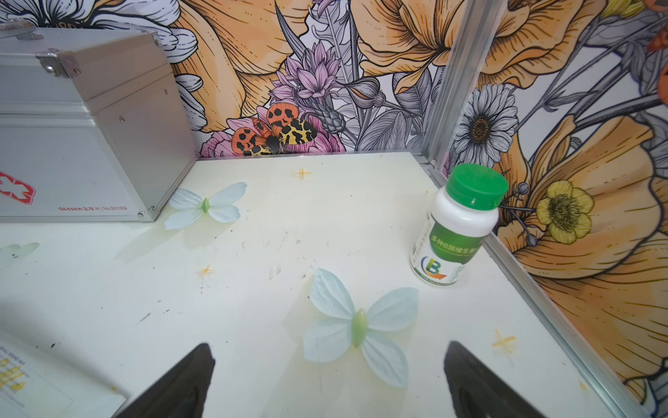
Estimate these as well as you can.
In the real scene, the point at 109,158 and the point at 558,350 are separated by 471 millimetres, point to point.
Measured from the camera, the point at 109,158 is 241 millimetres away.
Of the point at 112,133 and the point at 429,93, the lower depth value goes to the point at 112,133.
Between the point at 428,384 and the point at 315,133, the one closer to the camera is the point at 428,384.
From the viewpoint of this photo, the point at 428,151 is 491 millimetres away.
The point at 558,350 has a depth from the camera of 215 millimetres.
